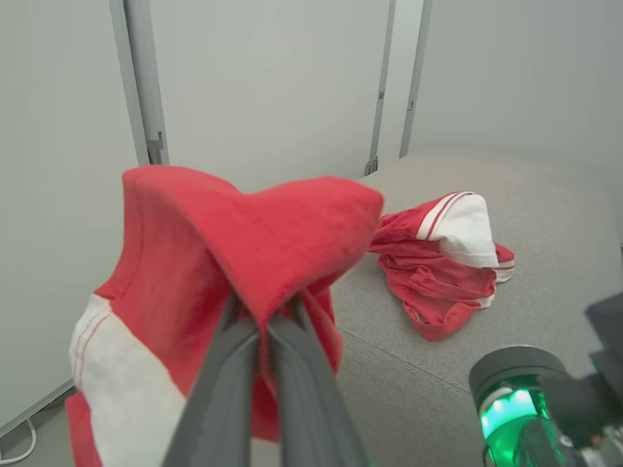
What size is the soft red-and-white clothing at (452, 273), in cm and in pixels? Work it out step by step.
Actual size ≈ 14.0 cm
Opposite edges: (417, 207), (473, 311)
Size in pixels = √((473 - 417)² + (311 - 207)²) = 118 px
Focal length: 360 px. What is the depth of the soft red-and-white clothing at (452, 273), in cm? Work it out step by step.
Depth = focal length · actual size / size in pixels = 360 · 14.0 / 118 = 42.7 cm
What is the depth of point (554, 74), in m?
1.074
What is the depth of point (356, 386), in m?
0.432
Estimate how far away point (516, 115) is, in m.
1.190
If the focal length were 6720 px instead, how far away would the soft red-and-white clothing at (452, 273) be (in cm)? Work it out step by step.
Depth = focal length · actual size / size in pixels = 6720 · 14.0 / 118 = 797.3 cm
